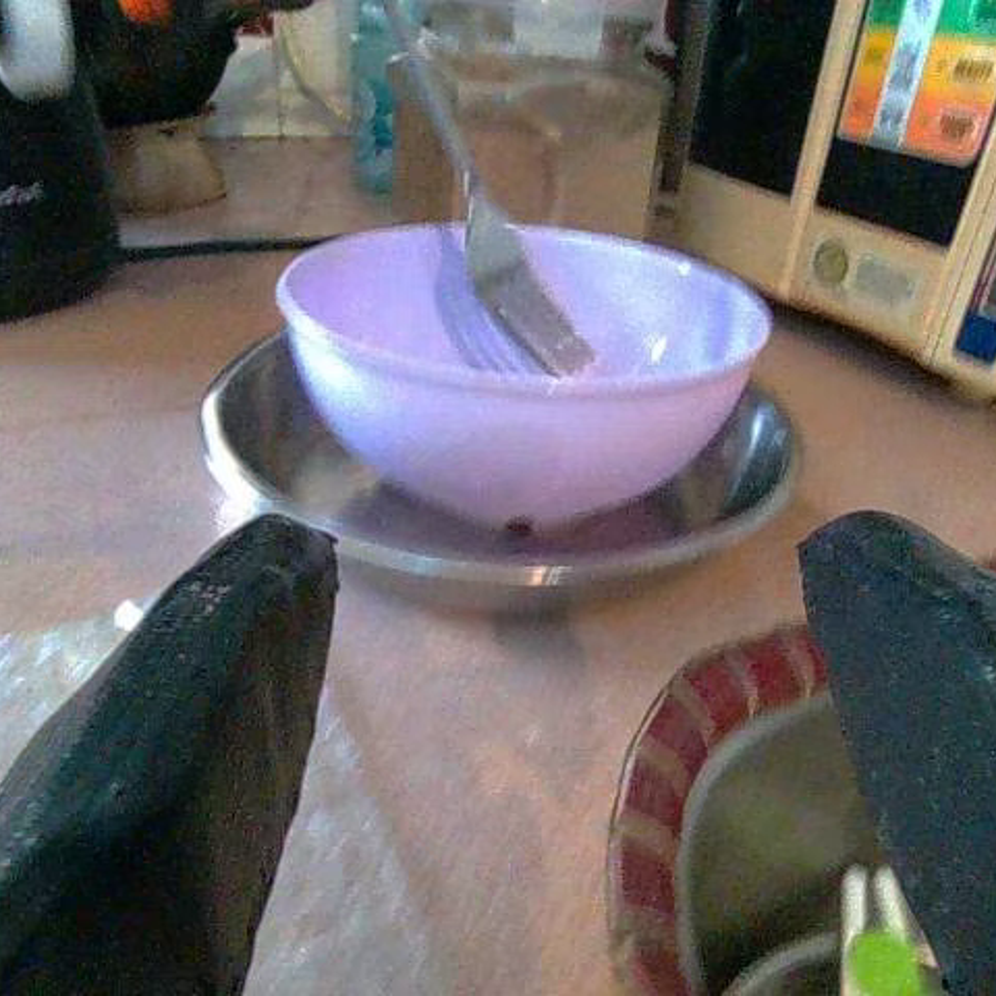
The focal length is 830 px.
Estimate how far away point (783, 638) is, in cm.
22.5
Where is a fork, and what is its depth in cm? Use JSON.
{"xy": [511, 291], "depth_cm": 30.8}
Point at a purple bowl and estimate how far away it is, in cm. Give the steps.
Pixel: (496, 447)
Opposite edges: (299, 370), (742, 384)
Size in the image = √((742 − 299)² + (384 − 370)²) = 443 px
Physical size ≈ 11.8 cm
Distance = focal length × physical size / size in the image = 830 × 11.8 / 443 = 22.1 cm
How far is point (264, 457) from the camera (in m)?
0.248
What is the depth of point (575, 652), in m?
0.213
